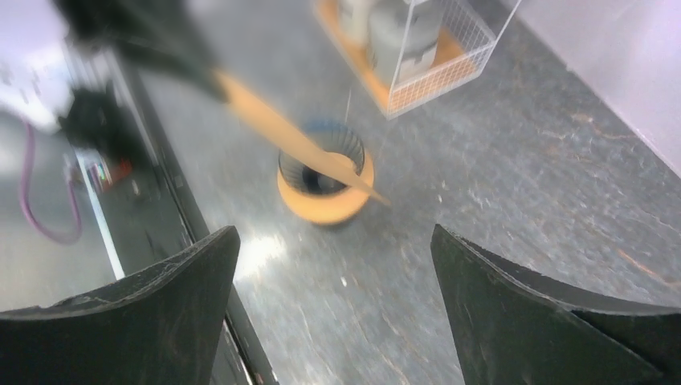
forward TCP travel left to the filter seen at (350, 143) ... 221 mm
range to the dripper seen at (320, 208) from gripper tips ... 265 mm
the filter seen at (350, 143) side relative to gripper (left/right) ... Right
